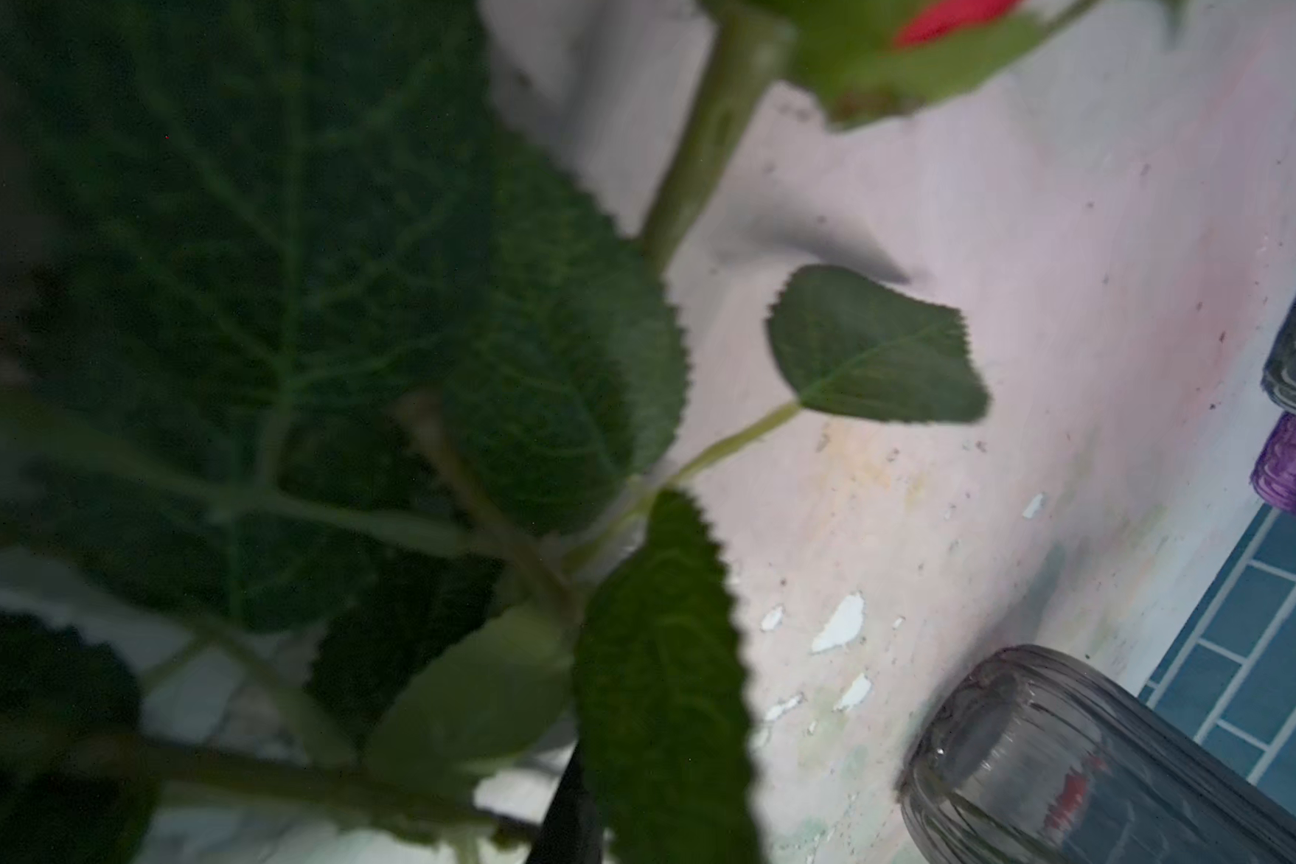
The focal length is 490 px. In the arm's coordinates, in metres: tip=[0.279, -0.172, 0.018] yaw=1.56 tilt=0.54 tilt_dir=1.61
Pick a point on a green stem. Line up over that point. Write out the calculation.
Green stem: pixel (781, 413)
Spot straight below the gripper: (607, 711)
Error right in the image ≈ 0.038 m
Error up in the image ≈ 0.053 m
Image right, in the arm's axes = (cos(yaw), sin(yaw)) = (cos(1.56), sin(1.56)) = (0.011, 1.000)
Image up, in the arm's axes = (-sin(yaw), cos(yaw)) = (-1.000, 0.011)
Move = error right × image right + error up × image up = 0.038 × (0.011, 1.000) + 0.053 × (-1.000, 0.011) = (-0.053, 0.039) m
New position = tip + move = (0.279, -0.172) + (-0.053, 0.039) = (0.226, -0.133) m
Distance to move = √((-0.053)² + 0.039²) = 0.066 m
Lined up before moving (within 0.02 m)? 0.066 ≥ 0.02, so no
